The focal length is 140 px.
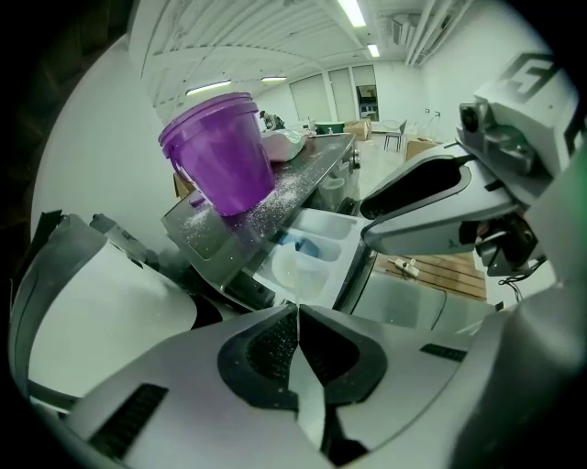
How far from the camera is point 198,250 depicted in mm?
192

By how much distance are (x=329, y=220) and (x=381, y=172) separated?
2751 mm

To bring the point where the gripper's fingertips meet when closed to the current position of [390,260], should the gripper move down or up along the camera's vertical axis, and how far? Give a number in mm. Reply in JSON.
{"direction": "down", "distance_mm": 144}

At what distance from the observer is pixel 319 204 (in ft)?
0.838

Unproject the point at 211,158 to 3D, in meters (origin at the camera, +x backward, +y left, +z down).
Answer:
(-0.153, 0.110, -0.104)

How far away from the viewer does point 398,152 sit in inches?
103.91

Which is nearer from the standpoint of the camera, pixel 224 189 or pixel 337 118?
pixel 224 189

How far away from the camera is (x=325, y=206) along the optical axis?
267 mm

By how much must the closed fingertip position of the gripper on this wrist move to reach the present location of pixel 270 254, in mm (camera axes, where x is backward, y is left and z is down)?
(-102, 47, -26)

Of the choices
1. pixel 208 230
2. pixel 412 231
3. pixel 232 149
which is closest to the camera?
pixel 412 231

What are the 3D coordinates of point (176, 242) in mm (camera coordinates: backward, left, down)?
(-234, 243, 12)

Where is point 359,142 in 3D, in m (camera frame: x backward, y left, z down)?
(-3.574, -2.005, -2.911)

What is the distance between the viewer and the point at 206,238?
0.678 feet

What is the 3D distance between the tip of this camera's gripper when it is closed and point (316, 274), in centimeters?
7.6

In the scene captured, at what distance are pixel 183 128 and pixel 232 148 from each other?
0.221 feet

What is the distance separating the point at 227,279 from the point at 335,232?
0.166 m

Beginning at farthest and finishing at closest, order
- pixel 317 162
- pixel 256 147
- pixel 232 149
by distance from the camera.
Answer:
pixel 317 162 > pixel 256 147 > pixel 232 149

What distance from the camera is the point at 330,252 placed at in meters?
0.209

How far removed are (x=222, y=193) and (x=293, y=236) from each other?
0.445 ft

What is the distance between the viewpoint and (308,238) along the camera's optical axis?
0.228 m

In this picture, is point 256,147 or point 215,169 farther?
point 256,147

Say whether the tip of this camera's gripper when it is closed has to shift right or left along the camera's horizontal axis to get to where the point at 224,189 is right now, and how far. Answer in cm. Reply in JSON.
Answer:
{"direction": "left", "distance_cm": 11.5}

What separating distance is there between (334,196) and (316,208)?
0.062m

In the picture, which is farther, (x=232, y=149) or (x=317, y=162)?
(x=317, y=162)

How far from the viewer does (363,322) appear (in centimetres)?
7.0

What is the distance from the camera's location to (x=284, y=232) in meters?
0.246

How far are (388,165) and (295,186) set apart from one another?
3138mm
